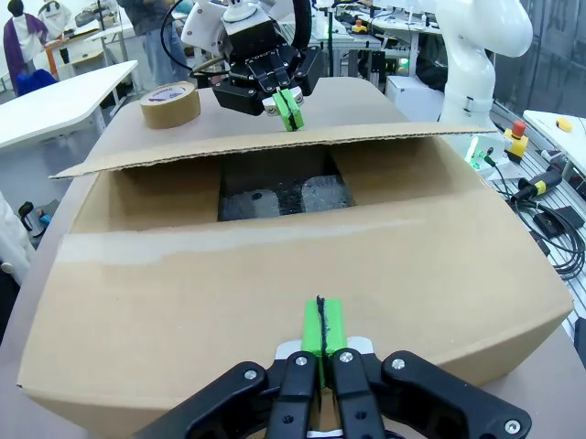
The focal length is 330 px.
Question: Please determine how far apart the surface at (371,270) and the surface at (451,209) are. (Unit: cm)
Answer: 8.3 cm.

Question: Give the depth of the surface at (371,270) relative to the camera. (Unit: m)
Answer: 0.177 m.

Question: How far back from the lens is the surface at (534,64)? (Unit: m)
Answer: 2.429 m.

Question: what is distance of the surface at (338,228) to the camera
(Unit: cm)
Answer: 20.2 cm.

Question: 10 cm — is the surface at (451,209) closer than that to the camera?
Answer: No.

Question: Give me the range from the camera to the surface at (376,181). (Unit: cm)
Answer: 24.1 cm.

